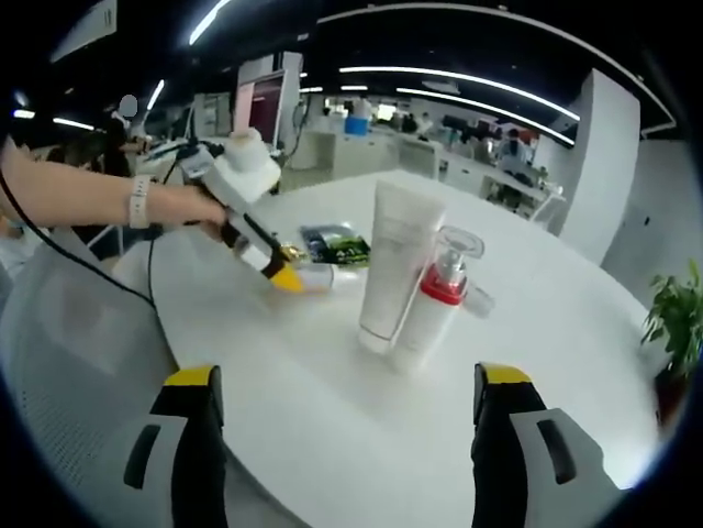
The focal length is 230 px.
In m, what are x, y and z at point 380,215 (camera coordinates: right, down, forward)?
(0.027, -0.041, 0.188)

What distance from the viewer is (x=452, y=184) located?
2123 millimetres

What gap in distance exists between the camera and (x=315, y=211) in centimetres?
57.9

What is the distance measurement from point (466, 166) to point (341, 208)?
201.4 cm

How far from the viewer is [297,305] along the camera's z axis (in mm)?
315

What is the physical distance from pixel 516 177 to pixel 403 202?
10.341 ft

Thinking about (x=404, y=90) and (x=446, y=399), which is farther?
(x=404, y=90)

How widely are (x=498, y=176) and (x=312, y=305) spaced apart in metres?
2.637

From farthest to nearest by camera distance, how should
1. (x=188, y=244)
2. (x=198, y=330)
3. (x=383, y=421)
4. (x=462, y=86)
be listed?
(x=462, y=86)
(x=188, y=244)
(x=198, y=330)
(x=383, y=421)

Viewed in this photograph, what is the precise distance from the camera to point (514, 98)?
282.1cm

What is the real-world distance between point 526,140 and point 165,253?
5431 millimetres

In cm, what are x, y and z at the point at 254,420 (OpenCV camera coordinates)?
(-9.1, 15.2, 17.7)

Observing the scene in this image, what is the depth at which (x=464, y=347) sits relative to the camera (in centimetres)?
27.5

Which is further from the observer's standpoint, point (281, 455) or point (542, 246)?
point (542, 246)

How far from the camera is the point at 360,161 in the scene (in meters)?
2.635

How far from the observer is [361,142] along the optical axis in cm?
252.1

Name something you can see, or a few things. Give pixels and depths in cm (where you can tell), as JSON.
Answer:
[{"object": "grey chair", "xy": [66, 352]}, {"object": "upright pump bottle", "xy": [433, 308], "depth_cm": 17.9}]

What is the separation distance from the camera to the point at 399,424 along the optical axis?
0.191 meters
